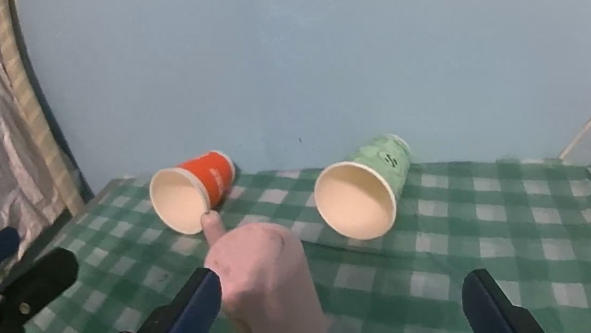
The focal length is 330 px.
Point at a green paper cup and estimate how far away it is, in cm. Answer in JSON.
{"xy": [356, 193], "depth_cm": 38.0}
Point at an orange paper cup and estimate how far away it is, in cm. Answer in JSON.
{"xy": [187, 205], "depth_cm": 40.2}
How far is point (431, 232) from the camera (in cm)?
33.8
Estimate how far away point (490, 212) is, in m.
0.35
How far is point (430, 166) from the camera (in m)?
0.44
